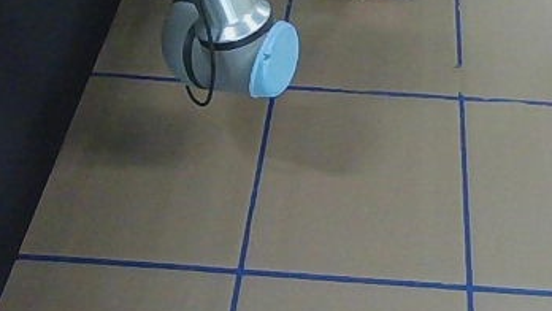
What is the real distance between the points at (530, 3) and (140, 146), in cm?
93.9
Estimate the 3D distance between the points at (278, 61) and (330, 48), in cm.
46.0
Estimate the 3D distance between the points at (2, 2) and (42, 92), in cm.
25.1
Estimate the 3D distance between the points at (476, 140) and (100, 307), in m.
0.75
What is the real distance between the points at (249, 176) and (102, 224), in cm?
27.8
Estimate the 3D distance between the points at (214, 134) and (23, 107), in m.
0.40
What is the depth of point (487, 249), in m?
1.05
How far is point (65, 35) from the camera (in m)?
1.34
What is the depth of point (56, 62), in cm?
131.5
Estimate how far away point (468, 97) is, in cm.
123.7
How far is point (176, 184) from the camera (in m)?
1.12
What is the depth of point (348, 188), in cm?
111.6
